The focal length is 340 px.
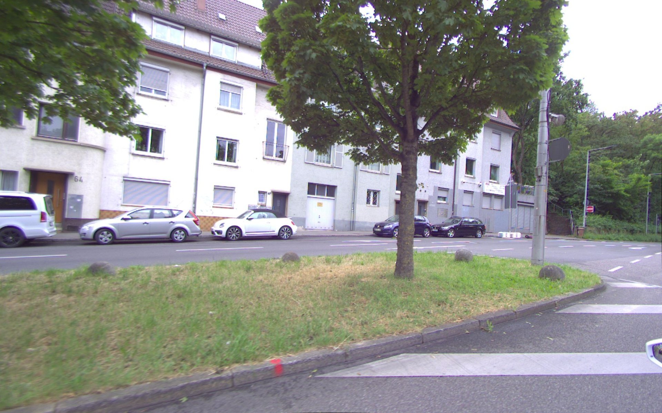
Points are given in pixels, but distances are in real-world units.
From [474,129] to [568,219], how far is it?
36.6 metres

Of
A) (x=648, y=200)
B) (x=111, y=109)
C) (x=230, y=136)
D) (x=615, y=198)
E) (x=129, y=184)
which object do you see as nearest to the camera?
(x=111, y=109)

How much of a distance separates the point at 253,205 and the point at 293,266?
13.4 m

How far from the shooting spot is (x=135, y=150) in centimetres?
1744

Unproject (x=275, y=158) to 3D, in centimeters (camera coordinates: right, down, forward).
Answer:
(-364, -307, 2124)

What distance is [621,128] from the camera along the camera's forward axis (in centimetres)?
5300

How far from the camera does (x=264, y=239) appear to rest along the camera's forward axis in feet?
50.0

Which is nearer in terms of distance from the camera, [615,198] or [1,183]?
[1,183]

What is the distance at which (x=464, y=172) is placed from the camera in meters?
29.5

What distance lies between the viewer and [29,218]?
12.1 meters

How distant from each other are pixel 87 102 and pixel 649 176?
64.5 m

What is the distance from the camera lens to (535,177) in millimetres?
9127

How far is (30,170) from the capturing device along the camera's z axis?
14.8 m

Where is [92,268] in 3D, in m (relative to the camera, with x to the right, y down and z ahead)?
(-4.60, 1.09, 6.50)

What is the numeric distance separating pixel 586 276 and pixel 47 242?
16.6 metres

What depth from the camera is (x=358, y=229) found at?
76.7ft

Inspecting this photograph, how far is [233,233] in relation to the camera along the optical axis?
15861mm

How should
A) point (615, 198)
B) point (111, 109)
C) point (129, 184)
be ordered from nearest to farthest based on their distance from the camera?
point (111, 109) < point (129, 184) < point (615, 198)

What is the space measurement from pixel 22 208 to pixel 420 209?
23915 millimetres

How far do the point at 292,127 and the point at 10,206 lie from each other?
1161 centimetres

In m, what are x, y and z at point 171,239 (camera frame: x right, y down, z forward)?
(-6.79, 1.23, 14.22)

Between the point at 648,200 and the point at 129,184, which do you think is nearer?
the point at 129,184

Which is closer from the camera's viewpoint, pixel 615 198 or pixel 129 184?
pixel 129 184
